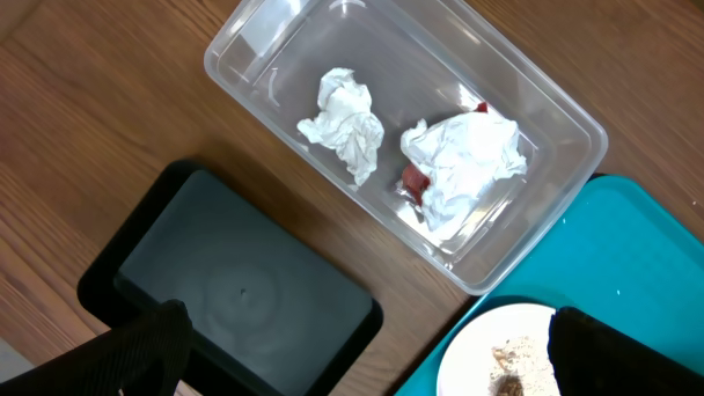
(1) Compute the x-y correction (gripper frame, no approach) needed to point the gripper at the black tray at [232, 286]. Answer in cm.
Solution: 15.4 left and 20.7 down
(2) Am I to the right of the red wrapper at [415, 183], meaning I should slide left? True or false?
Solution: false
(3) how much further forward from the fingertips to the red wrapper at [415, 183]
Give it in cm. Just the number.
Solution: 27.3
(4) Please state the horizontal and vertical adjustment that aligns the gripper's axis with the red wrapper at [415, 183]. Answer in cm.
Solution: 4.3 right and 9.1 down
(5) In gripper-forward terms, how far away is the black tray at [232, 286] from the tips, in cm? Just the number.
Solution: 25.2
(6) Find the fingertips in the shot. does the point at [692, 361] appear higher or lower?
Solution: lower
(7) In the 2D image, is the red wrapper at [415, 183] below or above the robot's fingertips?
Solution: above
